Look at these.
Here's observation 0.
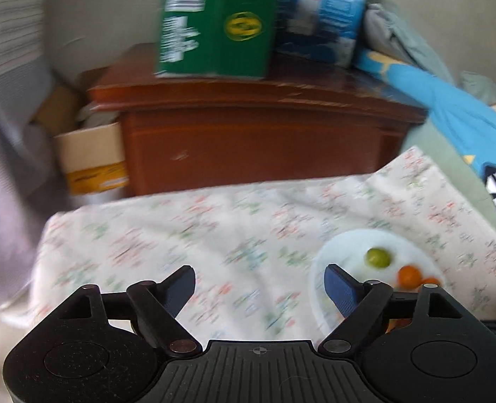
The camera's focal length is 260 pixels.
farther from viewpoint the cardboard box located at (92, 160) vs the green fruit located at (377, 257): cardboard box
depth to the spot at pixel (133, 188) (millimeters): 333
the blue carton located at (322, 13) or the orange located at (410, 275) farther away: blue carton
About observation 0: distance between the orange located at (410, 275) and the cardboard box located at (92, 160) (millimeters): 517
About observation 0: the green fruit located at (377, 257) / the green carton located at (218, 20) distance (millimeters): 320
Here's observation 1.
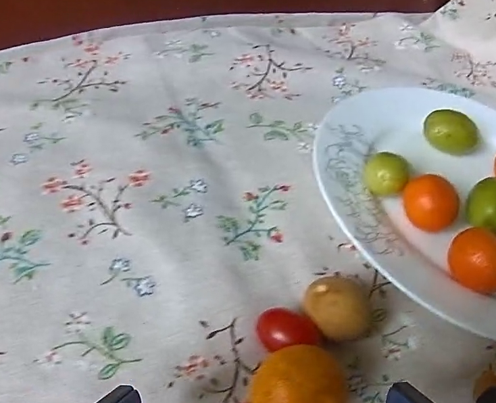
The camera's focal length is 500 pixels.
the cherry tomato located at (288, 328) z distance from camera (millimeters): 189
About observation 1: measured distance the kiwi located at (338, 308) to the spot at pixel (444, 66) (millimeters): 293
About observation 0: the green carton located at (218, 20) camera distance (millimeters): 212
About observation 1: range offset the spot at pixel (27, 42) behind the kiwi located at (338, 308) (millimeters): 131
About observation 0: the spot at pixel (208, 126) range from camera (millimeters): 300
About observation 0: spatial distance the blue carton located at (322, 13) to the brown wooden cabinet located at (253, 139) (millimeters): 343
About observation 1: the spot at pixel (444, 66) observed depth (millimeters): 398
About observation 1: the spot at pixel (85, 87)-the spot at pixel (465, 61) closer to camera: spot at pixel (85, 87)
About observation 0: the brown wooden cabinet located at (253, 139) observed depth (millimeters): 331
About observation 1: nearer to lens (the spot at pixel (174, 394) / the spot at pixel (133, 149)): spot at pixel (174, 394)
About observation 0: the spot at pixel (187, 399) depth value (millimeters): 41
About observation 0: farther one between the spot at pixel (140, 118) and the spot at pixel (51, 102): spot at pixel (51, 102)
